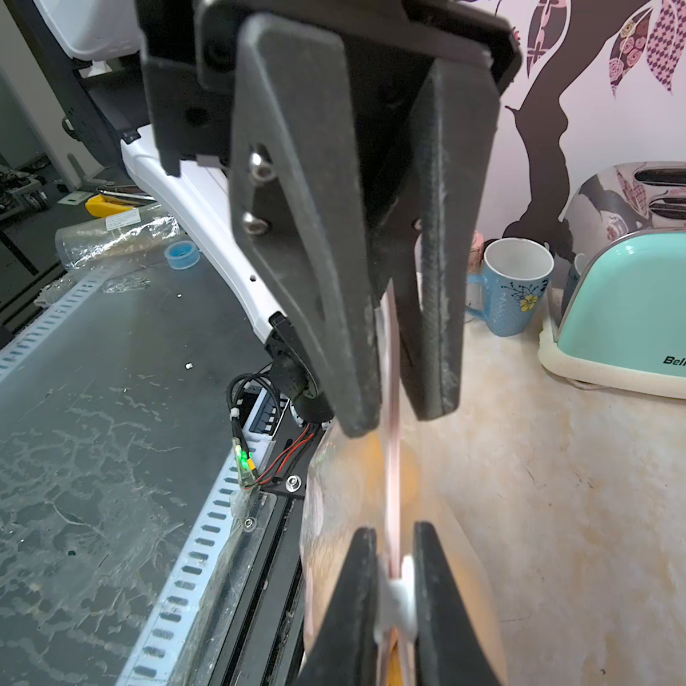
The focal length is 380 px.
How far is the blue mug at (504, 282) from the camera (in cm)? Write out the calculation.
Actual size ≈ 7.5 cm
Edge pixels: (483, 270), (539, 301)
Apparent size = sqrt((539 - 483)^2 + (301 - 270)^2) = 64 px
Depth = focal length * actual size / apparent size = 380 * 7.5 / 64 = 44.5 cm
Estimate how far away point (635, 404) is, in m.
0.447
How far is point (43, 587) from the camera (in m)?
0.333
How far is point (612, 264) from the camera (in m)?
0.369
